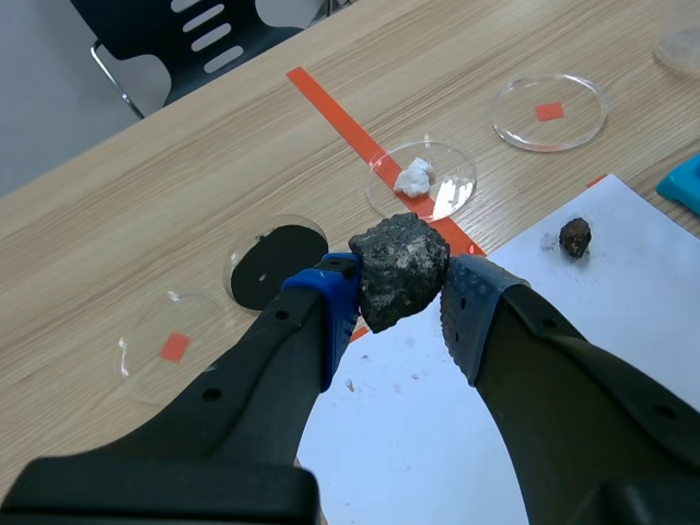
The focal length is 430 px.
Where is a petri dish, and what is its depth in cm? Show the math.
Position in the image: (545, 114)
Edge pixels: (492, 112), (607, 112)
Span in the image = 607 − 492 = 115 px
Actual span ≈ 9.2 cm
Depth = focal length × actual span / span in the image = 430 × 9.2 / 115 = 34.4 cm
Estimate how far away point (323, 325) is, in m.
0.112
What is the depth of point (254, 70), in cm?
49.5
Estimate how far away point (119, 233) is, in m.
0.402
